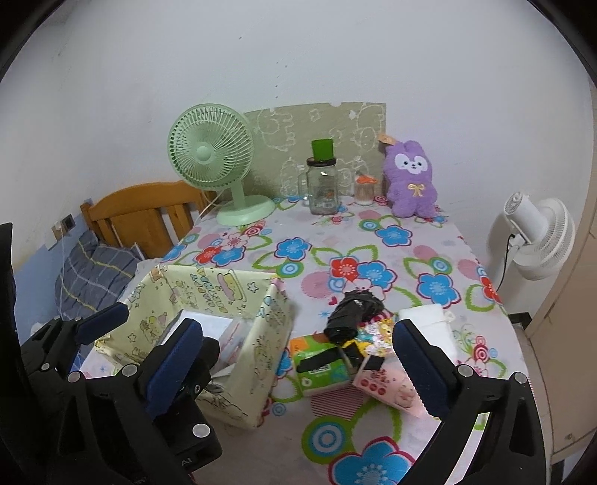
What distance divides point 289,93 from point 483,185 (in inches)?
26.74

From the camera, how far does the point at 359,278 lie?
1.231 feet

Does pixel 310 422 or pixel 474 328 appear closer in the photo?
pixel 310 422

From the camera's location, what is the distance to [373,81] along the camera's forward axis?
1.538 feet

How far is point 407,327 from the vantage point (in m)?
0.096

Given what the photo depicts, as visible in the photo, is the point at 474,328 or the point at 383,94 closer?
the point at 474,328

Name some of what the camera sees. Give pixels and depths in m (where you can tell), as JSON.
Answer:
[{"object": "green desk fan", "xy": [216, 157], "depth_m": 0.449}, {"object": "white fan", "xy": [541, 235]}, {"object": "purple plush bunny", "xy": [410, 179], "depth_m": 0.499}, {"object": "swab holder", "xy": [364, 190], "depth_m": 0.585}, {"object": "white pouch", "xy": [429, 325], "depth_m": 0.248}, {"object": "pink pack", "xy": [388, 384], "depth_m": 0.204}]

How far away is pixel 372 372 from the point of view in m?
0.216

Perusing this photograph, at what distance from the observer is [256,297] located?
275mm

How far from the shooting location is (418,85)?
44.0 cm

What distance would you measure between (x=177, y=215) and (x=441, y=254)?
0.871 m

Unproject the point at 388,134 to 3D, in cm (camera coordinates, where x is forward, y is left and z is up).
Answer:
(55.2, -26.1, 34.5)

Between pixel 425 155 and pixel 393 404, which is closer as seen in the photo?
pixel 393 404

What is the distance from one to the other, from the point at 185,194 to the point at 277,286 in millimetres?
671

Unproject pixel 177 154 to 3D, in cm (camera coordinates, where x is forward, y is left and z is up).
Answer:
(45.6, 28.4, 24.2)

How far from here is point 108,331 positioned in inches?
5.16

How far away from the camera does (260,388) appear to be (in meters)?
0.198

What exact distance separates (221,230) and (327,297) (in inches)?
14.24
